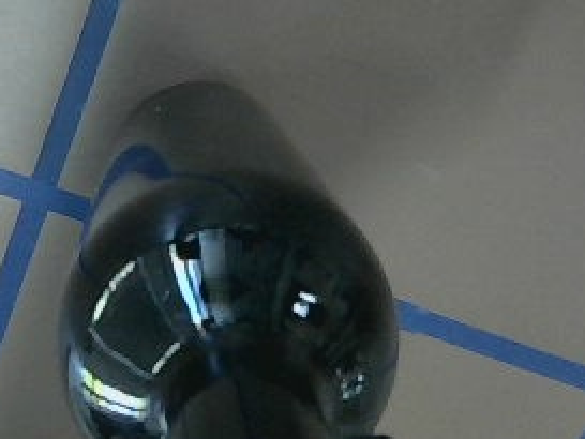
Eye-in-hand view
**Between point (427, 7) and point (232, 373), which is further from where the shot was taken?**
Point (427, 7)

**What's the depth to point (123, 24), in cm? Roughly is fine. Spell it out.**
Thirty-four centimetres

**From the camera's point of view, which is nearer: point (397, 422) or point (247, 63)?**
Point (247, 63)

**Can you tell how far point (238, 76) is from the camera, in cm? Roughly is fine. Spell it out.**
Thirty-five centimetres

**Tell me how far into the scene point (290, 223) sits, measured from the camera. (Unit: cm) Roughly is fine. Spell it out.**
Twenty centimetres

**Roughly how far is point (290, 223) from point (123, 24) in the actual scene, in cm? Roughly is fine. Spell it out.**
Seventeen centimetres

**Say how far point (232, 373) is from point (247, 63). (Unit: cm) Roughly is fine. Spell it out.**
Nineteen centimetres

